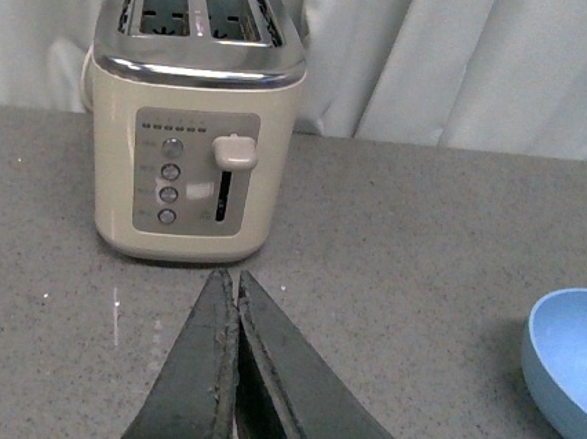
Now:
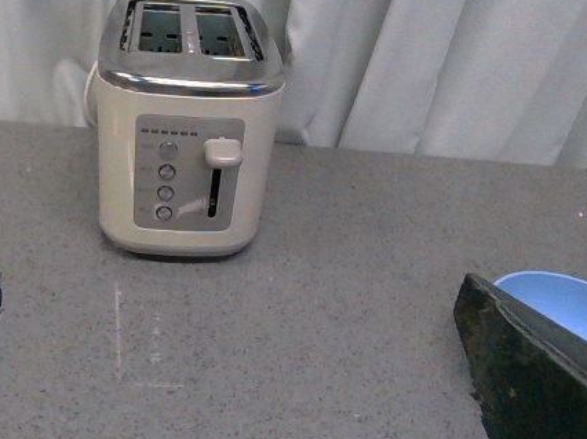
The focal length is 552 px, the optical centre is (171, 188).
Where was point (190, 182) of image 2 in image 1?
[197, 183]
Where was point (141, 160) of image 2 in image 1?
[141, 158]
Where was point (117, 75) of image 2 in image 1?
[116, 61]
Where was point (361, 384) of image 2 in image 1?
[385, 414]
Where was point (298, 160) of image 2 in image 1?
[312, 152]
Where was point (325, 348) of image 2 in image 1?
[344, 371]
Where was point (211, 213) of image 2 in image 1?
[219, 217]
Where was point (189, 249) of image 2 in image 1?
[194, 255]
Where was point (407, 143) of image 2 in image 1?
[430, 134]
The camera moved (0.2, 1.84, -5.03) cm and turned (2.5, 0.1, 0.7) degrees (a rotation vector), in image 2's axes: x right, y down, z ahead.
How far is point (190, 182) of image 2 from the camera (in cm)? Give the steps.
Same point in image 1: (197, 183)
Lens distortion: small
Without the rotation = (197, 183) rotated by (-2.5, -0.1, -0.7) degrees = (196, 207)
Parallax in y = 207 - 182 = 25 px
Pixels from centre = 207 - 188 = 19 px
Depth = (focal length * move down - pixels from centre * move ahead) / parallax = (552 * 1.84 - 19 * (-5.03)) / 25 = (1015.68 - (-95.57)) / 25 = 1111.25 / 25 = 44.5 cm
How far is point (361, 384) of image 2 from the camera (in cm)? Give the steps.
Same point in image 1: (385, 414)
Lens distortion: small
Without the rotation = (385, 414) rotated by (-2.5, -0.1, -0.7) degrees = (391, 440)
Parallax in y = 440 - 384 = 56 px
Pixels from centre = 440 - 188 = 252 px
Depth = (focal length * move down - pixels from centre * move ahead) / parallax = (552 * 1.84 - 252 * (-5.03)) / 56 = (1015.68 - (-1267.56)) / 56 = 2283.24 / 56 = 40.8 cm
